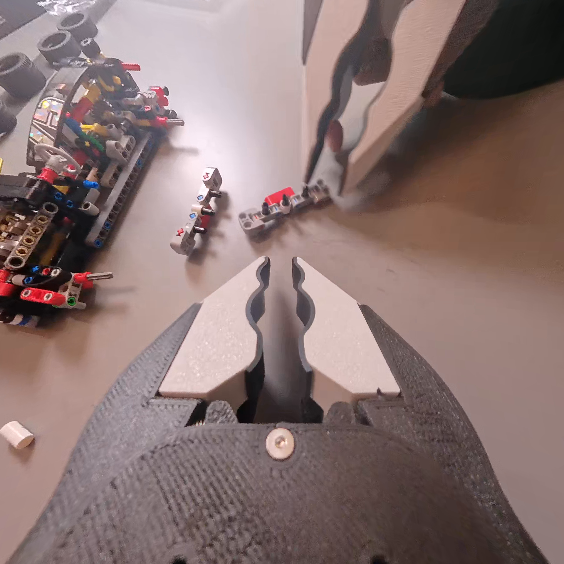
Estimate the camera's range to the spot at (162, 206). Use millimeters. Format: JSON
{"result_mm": 198}

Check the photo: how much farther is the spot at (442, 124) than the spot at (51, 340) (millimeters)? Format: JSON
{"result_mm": 35}

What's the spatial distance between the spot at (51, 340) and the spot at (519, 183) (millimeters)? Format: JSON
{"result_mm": 351}

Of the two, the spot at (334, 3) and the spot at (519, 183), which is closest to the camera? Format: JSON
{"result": "spot at (334, 3)"}

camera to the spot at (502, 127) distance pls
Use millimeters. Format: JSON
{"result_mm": 191}

